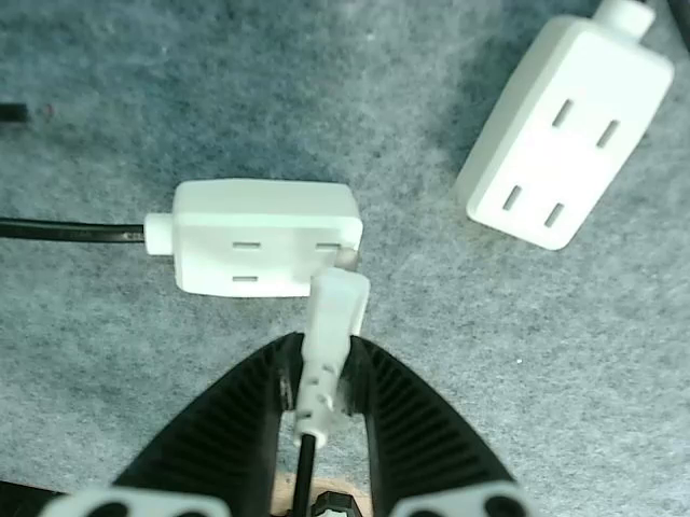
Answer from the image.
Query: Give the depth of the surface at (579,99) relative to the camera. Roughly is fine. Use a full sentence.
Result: The distance between the lens and the surface at (579,99) is 0.11 metres.
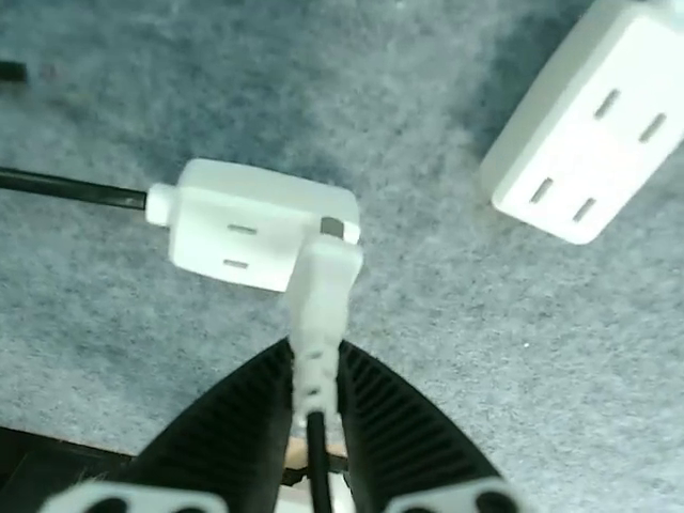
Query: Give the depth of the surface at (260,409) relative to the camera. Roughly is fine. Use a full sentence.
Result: The distance between the lens and the surface at (260,409) is 0.10 metres.
